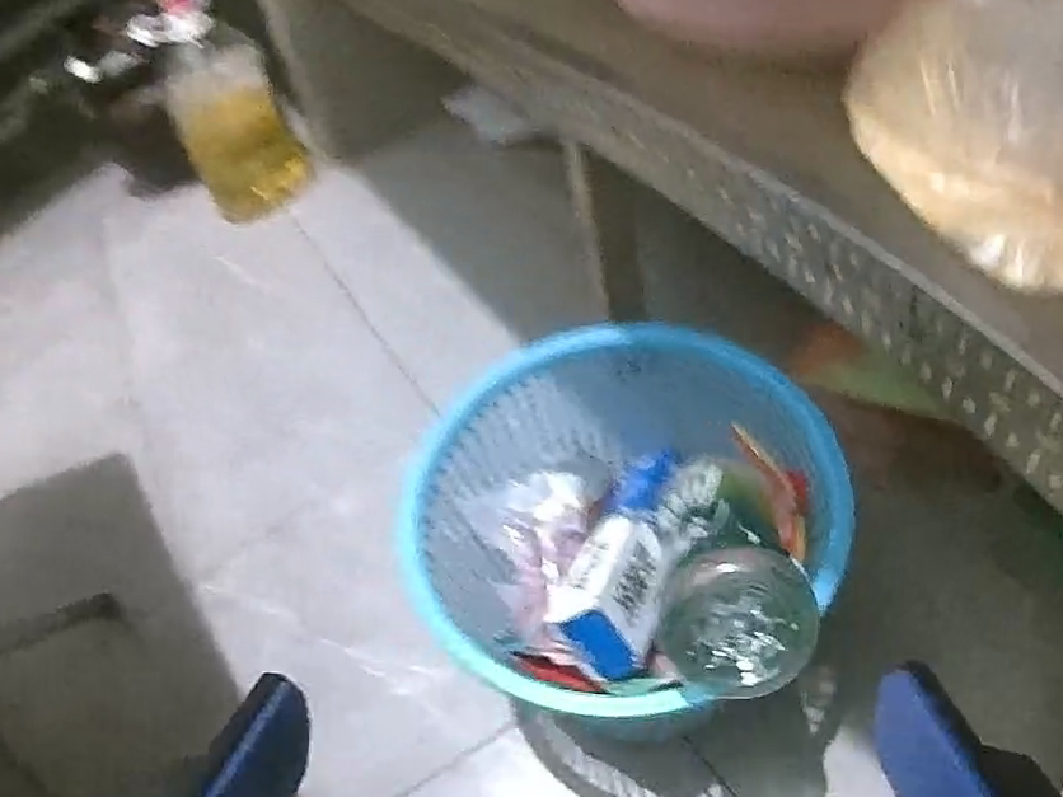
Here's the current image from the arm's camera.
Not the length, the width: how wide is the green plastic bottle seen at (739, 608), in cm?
7.3
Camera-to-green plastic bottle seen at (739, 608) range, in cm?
33.3
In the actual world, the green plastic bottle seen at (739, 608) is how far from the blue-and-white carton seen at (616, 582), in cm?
9.6
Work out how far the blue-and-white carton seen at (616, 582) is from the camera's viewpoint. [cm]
41.4
